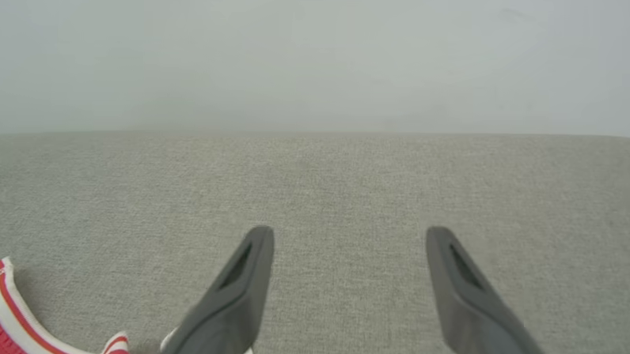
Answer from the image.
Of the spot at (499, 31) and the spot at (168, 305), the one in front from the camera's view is the spot at (168, 305).
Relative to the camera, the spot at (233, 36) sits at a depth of 21.5 inches.
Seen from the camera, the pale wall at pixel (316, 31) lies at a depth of 20.6 inches.
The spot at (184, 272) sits 9.9 inches from the camera.
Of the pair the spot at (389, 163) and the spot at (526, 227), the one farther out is the spot at (389, 163).
